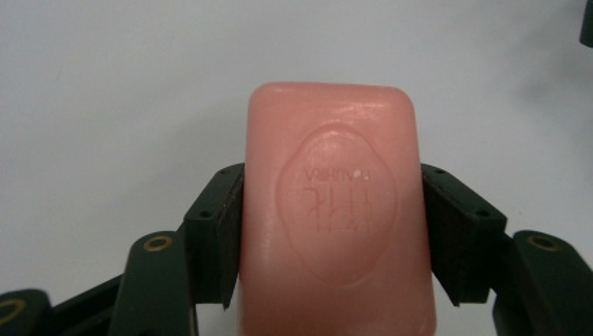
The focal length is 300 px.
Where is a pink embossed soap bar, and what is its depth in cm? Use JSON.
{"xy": [334, 276], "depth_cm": 6.8}
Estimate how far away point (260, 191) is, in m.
0.074
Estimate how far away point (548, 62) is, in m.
0.191
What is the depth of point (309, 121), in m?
0.078
